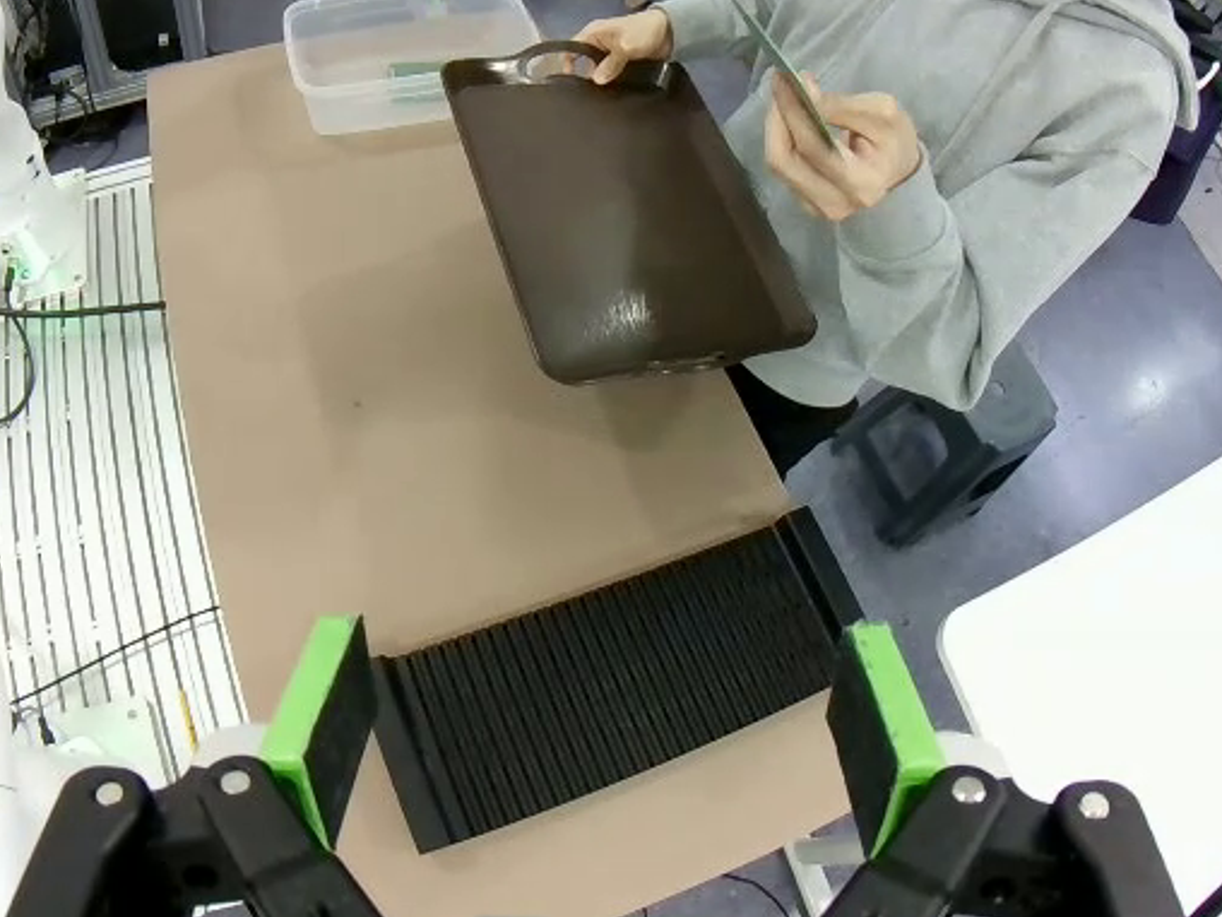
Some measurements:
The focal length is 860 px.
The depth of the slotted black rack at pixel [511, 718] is 29.1in.
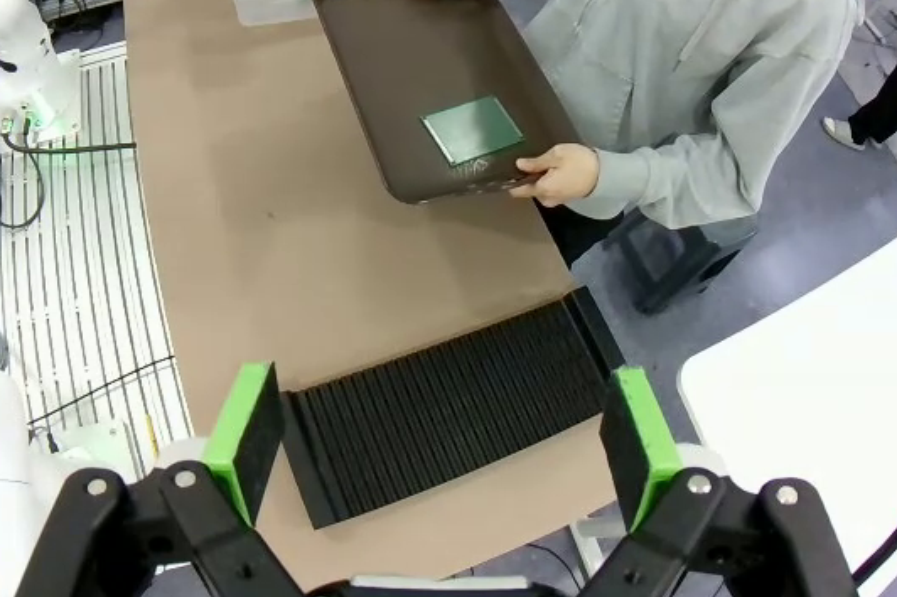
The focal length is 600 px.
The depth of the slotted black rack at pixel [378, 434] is 29.1in.
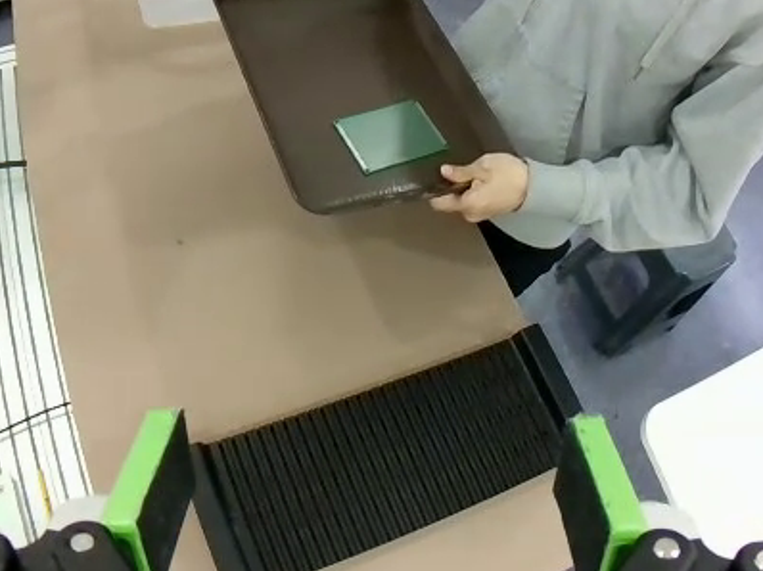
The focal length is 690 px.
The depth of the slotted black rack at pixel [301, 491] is 29.1in.
